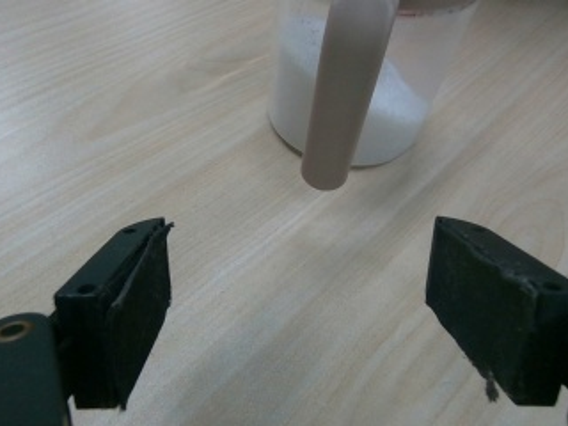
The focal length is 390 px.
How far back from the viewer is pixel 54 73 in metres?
0.210

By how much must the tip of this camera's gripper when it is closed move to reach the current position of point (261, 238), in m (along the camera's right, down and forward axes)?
(-0.015, 0.004, 0.044)

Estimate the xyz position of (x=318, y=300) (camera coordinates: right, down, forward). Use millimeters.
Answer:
(13, 32, 142)

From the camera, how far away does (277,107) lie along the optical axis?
18.2 centimetres

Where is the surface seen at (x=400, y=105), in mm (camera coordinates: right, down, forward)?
(48, -44, 159)

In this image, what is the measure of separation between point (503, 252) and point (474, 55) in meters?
0.232

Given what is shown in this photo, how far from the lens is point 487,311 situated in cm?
7.5

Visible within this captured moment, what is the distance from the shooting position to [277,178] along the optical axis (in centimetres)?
17.7

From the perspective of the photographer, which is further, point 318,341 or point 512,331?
point 318,341

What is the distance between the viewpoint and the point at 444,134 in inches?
8.10

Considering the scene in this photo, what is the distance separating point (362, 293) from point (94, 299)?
0.104 metres

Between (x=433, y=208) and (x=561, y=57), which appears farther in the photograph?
(x=561, y=57)

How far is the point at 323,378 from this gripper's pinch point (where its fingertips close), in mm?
50

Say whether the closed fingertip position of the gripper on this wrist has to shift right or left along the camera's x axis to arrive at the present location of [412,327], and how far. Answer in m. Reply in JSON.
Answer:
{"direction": "right", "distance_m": 0.040}

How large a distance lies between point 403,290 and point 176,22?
22.6cm

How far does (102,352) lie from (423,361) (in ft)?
0.352

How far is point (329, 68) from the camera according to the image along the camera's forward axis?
0.115 metres

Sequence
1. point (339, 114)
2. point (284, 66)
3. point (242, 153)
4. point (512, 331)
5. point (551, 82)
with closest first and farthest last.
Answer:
point (512, 331) → point (339, 114) → point (284, 66) → point (242, 153) → point (551, 82)

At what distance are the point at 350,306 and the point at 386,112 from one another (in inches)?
3.13

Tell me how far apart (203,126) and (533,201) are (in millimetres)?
161

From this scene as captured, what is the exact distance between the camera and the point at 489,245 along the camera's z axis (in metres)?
0.080

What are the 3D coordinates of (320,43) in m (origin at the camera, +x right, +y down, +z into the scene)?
(0.013, -0.062, 0.140)

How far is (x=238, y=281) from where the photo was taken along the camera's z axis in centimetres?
14.4

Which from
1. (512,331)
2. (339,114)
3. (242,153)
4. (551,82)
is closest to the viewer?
(512,331)

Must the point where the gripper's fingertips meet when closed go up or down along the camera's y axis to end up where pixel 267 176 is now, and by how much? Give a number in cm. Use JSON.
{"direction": "up", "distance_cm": 2.3}

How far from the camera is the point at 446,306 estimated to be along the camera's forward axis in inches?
3.51

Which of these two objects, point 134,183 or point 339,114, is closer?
point 339,114
